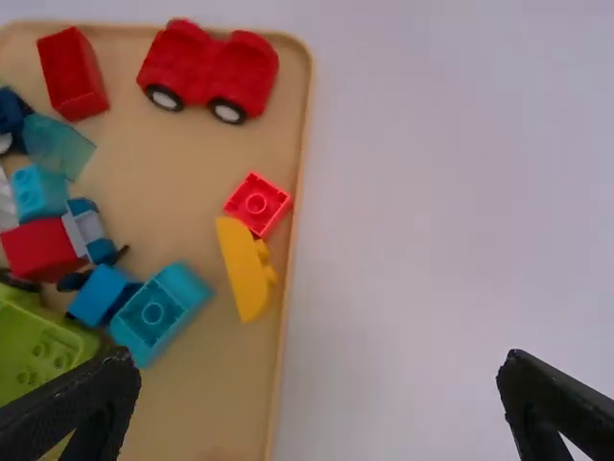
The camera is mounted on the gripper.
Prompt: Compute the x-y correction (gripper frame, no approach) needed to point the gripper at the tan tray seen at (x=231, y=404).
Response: 52 millimeters to the left and 122 millimeters down

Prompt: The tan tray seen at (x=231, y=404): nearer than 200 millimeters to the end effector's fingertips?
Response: yes

